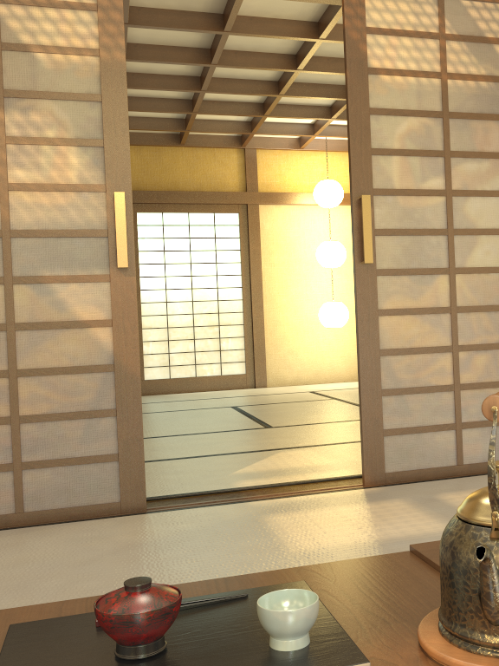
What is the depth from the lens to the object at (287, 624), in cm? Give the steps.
Opposite edges: (287, 588), (287, 651)
Physical size across the line of sight ≈ 7.4 cm
Apparent size = 651 - 588 = 63 px
Focal length ≈ 770 px
Distance from the camera = focal length * physical size / apparent size = 770 * 7.4 / 63 = 90.4 cm
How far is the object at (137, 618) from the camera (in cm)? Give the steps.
Opposite edges: (94, 606), (180, 606)
Physical size across the line of sight ≈ 10.2 cm
Apparent size = 180 - 94 = 86 px
Distance from the camera = focal length * physical size / apparent size = 770 * 10.2 / 86 = 91.3 cm
